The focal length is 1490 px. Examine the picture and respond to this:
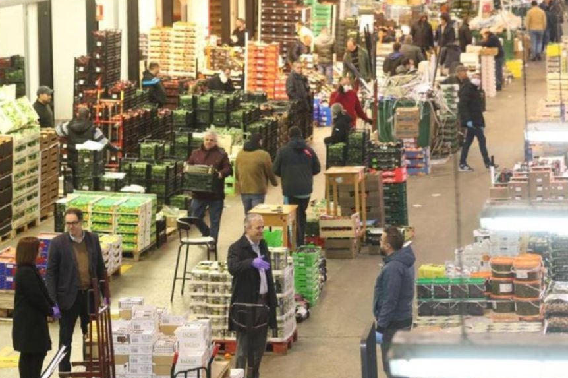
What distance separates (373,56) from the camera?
29.1 meters

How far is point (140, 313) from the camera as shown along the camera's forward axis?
1271cm

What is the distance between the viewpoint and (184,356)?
40.3 feet

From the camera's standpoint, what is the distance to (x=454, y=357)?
21.2 ft

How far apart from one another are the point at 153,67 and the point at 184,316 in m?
14.3

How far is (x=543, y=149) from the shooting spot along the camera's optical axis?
23891 mm

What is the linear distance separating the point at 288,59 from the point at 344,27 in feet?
16.3

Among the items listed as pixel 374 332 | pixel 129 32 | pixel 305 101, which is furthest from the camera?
pixel 129 32

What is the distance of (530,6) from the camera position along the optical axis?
47.8 metres

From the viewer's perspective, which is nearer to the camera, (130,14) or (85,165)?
(85,165)

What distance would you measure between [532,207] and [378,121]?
14770mm

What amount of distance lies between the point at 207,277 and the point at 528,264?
3216mm

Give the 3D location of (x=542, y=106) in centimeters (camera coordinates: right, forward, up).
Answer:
(458, 2637, 146)

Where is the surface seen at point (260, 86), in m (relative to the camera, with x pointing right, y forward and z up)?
(-0.48, 30.71, 2.11)

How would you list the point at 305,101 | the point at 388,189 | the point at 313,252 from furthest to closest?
the point at 305,101
the point at 388,189
the point at 313,252

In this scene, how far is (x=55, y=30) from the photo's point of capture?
2893 cm

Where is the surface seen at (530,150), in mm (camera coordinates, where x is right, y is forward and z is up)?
(3952, 23844, 623)

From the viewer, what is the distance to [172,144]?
22807 millimetres

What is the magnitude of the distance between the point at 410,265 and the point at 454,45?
2099cm

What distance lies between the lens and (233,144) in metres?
23.3

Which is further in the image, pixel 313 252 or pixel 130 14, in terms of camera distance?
pixel 130 14

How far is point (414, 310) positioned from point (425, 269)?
2.76 ft

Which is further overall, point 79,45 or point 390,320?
point 79,45
